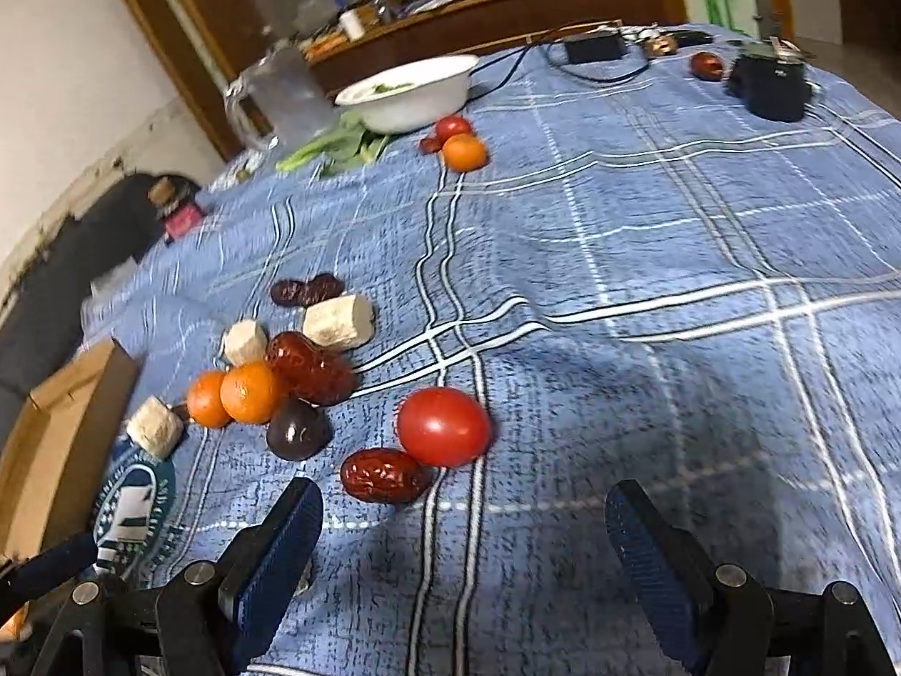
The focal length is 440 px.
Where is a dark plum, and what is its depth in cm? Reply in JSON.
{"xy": [298, 431], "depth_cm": 17.8}
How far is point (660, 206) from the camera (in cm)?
21.3
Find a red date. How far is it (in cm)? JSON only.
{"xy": [385, 476], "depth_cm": 14.8}
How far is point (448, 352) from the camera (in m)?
0.191
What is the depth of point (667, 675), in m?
0.090
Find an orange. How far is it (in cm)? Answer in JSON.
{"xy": [464, 151], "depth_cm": 29.4}
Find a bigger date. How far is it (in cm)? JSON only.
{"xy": [310, 367], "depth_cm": 18.0}
